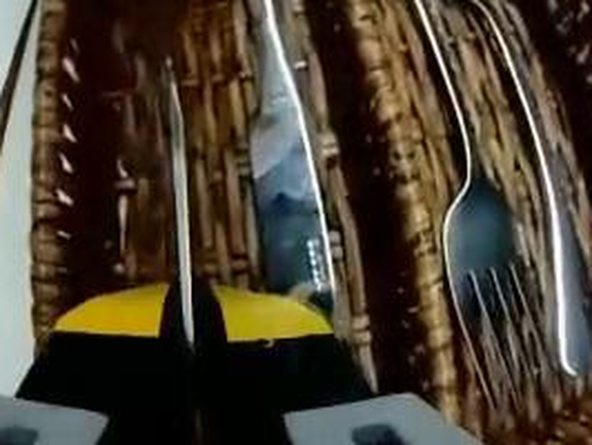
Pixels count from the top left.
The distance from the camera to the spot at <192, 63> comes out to 15.0 cm.
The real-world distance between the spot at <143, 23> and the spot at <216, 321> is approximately 11.3 cm.
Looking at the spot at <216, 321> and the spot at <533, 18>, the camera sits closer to the spot at <216, 321>.
